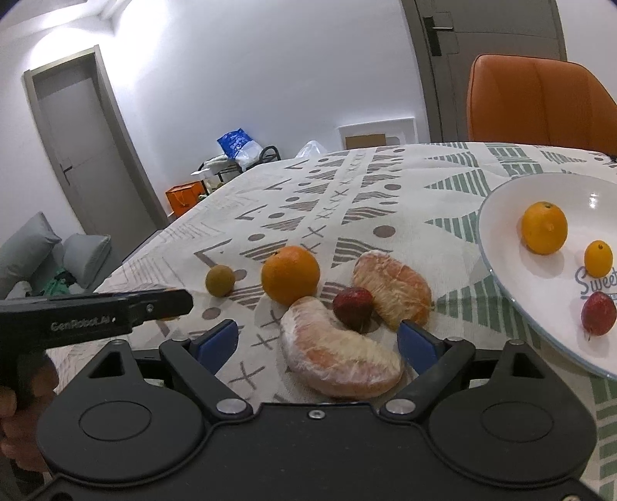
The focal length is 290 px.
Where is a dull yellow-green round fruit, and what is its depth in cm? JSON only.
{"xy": [220, 280], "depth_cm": 22.8}
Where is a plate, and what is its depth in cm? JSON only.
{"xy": [501, 278], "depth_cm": 12.2}
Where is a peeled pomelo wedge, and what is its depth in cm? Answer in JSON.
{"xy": [339, 358], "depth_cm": 13.7}
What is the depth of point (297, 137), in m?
1.755
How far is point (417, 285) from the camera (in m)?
0.162
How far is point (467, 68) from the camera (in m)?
1.112
